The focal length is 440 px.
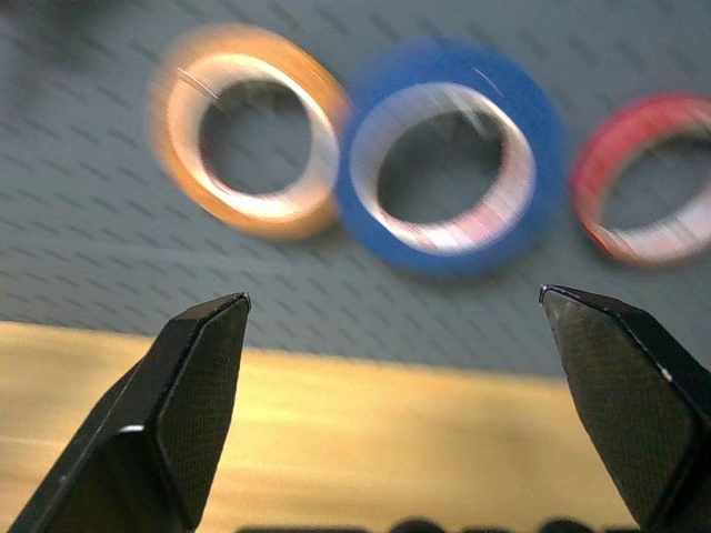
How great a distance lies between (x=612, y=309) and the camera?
8.0cm

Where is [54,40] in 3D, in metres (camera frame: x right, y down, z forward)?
(-0.144, -0.110, 0.211)

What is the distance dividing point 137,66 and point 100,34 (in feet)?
0.066

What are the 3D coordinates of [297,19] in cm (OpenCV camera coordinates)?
(-2.4, -11.1, 19.5)

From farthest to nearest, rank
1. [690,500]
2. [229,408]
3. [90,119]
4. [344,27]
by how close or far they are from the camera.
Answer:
[90,119]
[344,27]
[229,408]
[690,500]

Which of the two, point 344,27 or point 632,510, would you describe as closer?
point 632,510

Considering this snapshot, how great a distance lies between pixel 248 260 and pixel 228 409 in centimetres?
20.3

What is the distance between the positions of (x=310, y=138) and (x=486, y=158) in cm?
9.0

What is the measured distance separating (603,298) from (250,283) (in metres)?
0.241

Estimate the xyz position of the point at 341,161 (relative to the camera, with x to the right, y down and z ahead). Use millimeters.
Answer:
(-4, -53, 221)

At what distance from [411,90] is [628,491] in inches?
6.97

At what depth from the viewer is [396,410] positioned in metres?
0.309

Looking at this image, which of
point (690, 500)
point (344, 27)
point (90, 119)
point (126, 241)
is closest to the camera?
point (690, 500)

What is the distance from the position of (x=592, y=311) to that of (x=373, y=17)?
0.168 meters

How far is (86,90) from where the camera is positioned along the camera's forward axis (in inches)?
8.82

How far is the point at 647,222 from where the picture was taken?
0.235m

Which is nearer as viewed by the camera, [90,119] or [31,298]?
[90,119]

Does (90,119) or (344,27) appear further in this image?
(90,119)

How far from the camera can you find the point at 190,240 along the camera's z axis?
0.277m

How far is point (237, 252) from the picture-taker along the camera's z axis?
0.280m

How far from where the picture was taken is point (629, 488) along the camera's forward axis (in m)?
0.073

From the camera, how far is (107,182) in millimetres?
256

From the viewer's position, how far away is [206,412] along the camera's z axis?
0.076 m
